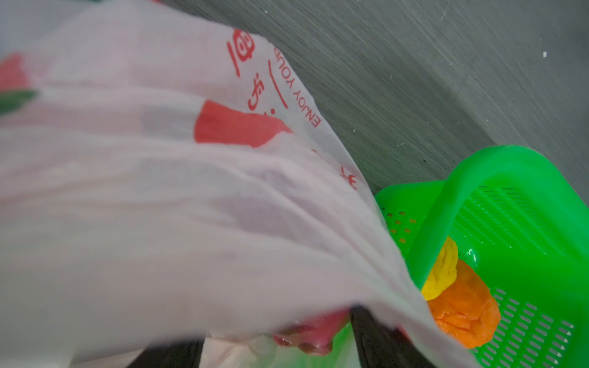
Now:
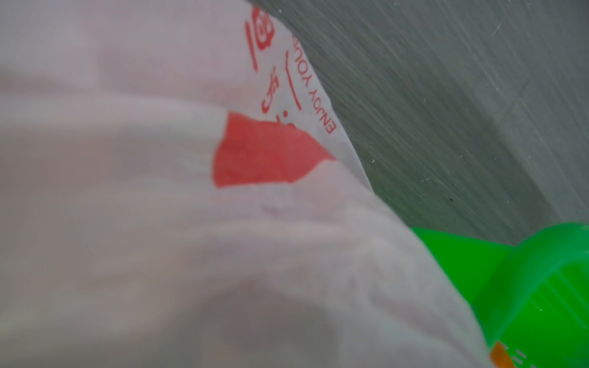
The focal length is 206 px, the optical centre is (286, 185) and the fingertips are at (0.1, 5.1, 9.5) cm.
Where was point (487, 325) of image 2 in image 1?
[435, 227]
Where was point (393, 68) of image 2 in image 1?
[362, 52]
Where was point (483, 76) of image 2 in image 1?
[438, 53]
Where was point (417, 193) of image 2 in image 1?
[395, 156]
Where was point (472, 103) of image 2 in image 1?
[432, 76]
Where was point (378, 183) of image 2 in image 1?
[360, 149]
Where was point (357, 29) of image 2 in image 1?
[329, 22]
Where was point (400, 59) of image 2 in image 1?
[366, 43]
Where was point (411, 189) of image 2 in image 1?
[389, 153]
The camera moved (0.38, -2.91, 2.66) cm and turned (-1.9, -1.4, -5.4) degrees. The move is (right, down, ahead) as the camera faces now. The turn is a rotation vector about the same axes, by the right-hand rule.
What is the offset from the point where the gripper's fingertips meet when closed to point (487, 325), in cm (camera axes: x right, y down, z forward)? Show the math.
In image 1: (435, 227)
Lens distortion: small
With the camera's turn undone = (435, 227) rotated by (1.9, 1.4, 5.4) degrees = (437, 235)
Disparity in y = 235 - 325 = -90 px
Pixels from centre = 235 - 185 = 50 px
Depth = (focal length · move down - pixels from centre · move ahead) / disparity = (206 · (-2.91) - 50 · 2.66) / (-90) = (-599.46 - 133) / (-90) = -732.46 / (-90) = 8.1 cm
Right of the camera ≈ 8.0 cm
Down from the camera ≈ 5.2 cm
From the fingertips = (right, down, depth) - fingertips = (8.0, 5.2, 8.1) - (0.1, 5.1, 9.5) = (7.9, 0.1, -1.4) cm
Between the fingers? no
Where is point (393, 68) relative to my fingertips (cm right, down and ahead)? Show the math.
In image 1: (362, 52)
Lens distortion: small, but non-square pixels can throw off triangulation
Depth ≈ 14.7 cm
Right of the camera ≈ 7.7 cm
Down from the camera ≈ -7.8 cm
From the fingertips = (right, down, depth) - fingertips = (7.7, -7.8, 14.7) - (0.1, 5.1, 9.5) = (7.6, -12.9, 5.2) cm
Between the fingers? no
